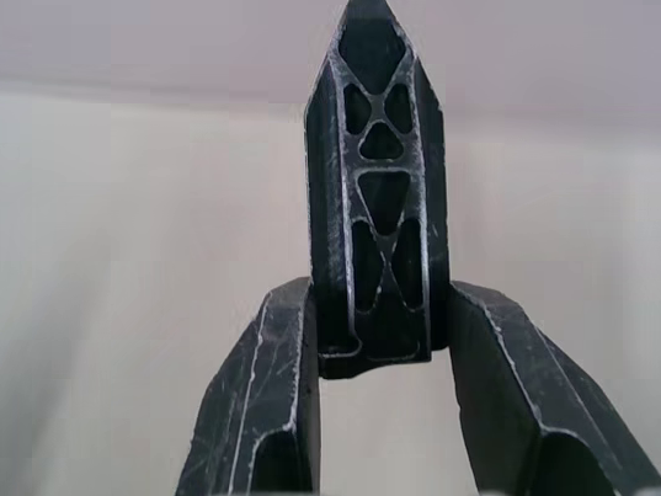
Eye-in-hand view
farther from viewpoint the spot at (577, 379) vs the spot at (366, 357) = the spot at (366, 357)
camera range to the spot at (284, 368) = 66 millimeters
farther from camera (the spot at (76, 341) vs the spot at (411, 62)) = the spot at (76, 341)
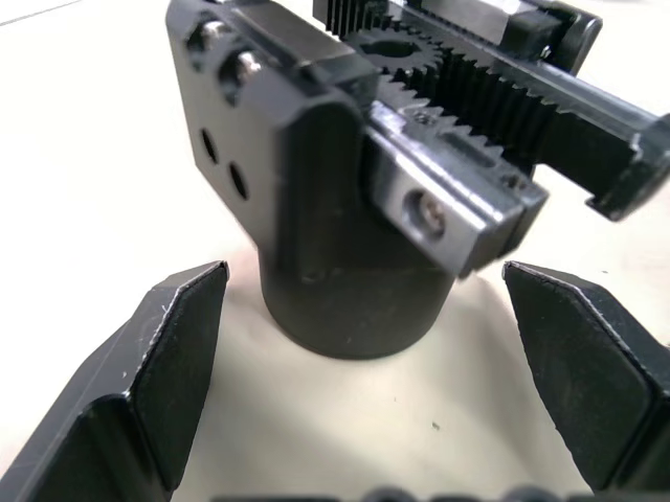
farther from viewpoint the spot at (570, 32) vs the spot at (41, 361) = the spot at (41, 361)
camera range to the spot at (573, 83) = 63 millimeters
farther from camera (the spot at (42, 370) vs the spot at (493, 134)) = the spot at (42, 370)
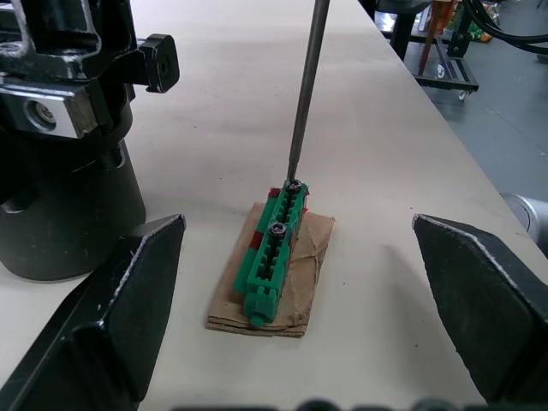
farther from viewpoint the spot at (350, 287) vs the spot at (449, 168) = the spot at (449, 168)
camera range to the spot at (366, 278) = 106 millimeters
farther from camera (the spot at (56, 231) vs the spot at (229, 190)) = the spot at (229, 190)
